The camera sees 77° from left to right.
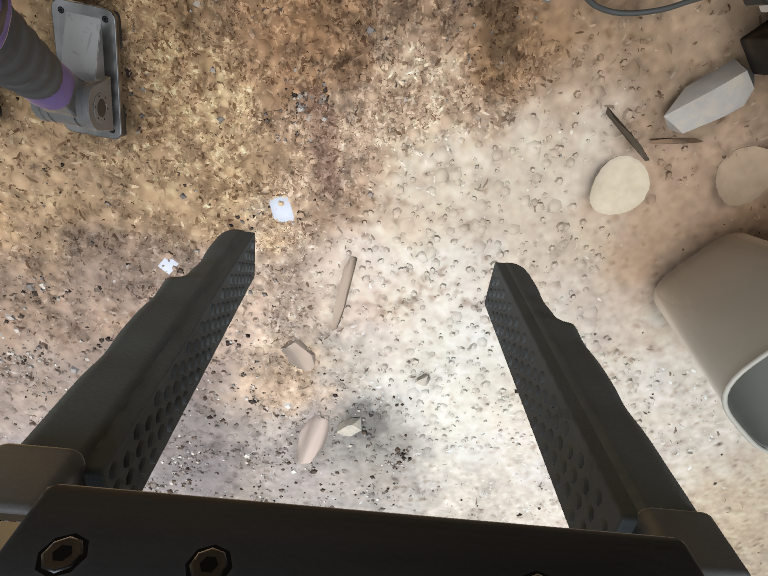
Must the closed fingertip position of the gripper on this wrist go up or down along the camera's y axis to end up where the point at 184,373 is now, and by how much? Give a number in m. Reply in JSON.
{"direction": "down", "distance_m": 0.025}

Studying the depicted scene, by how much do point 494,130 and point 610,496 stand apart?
747mm

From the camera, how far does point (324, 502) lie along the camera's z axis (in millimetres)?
1151

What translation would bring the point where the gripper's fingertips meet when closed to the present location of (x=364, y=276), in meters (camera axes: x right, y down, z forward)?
(-0.032, -0.014, 0.708)

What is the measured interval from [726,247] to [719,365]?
0.24 meters

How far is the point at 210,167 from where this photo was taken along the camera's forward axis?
0.79 metres

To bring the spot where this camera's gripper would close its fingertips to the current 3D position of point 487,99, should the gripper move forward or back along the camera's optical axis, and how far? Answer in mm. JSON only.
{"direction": "forward", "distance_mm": 571}

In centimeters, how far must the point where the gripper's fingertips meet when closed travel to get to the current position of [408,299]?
73.0

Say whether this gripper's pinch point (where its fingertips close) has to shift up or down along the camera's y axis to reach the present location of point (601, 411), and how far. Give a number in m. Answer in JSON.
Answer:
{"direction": "down", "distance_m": 0.032}

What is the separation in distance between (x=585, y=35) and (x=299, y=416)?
2.811 feet

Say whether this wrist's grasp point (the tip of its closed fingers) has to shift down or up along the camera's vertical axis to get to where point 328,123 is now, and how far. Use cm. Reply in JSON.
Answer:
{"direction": "up", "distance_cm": 24.8}

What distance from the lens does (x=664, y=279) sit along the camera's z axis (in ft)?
2.85

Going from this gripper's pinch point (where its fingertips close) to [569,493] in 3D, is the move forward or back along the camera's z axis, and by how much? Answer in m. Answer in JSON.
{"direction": "back", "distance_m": 0.072}

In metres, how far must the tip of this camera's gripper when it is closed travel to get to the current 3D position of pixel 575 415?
0.09

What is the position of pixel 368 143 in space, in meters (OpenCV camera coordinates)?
(-0.024, -0.228, 0.767)

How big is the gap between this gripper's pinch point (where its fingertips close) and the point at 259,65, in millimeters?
656

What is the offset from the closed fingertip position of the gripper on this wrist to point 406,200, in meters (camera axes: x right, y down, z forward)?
(0.041, -0.140, 0.645)

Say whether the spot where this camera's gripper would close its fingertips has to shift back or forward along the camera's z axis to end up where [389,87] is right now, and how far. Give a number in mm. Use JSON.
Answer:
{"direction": "forward", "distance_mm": 561}

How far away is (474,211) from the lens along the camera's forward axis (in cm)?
82.2

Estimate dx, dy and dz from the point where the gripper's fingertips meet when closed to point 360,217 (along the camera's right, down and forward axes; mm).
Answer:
(-36, -113, 658)
